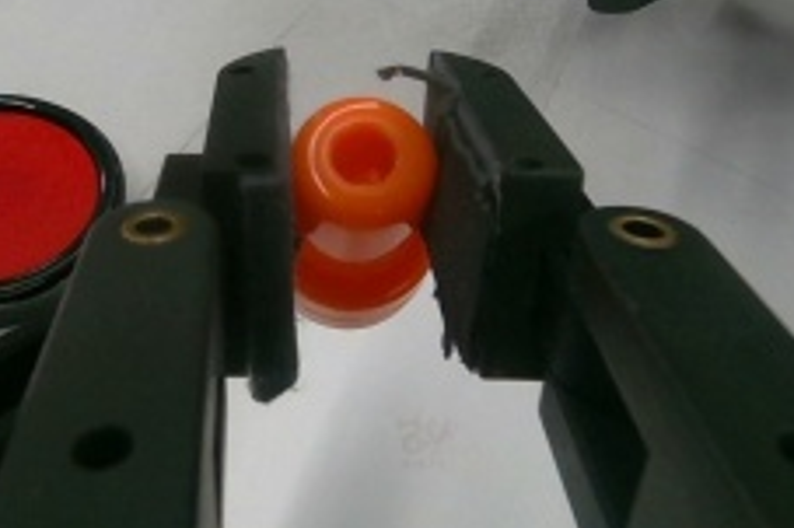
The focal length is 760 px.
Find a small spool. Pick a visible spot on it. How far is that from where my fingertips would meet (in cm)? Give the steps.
Where the fingertips would meet: at (337, 156), depth ~ 10.8 cm
Small spool: at (362, 145), depth ~ 10.5 cm
Forward = object depth - fingertip depth = 10.5 - 10.8 = -0.3 cm
Right of the fingertips ~ 0.3 cm
Down from the fingertips ~ -0.1 cm
Straight-line distance = sqrt(forward**2 + right**2 + down**2) = sqrt((-0.3)**2 + 0.3**2 + (-0.1)**2) = 0.4 cm
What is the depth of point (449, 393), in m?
0.195
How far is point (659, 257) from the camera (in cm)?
7.3
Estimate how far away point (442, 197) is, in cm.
10.1
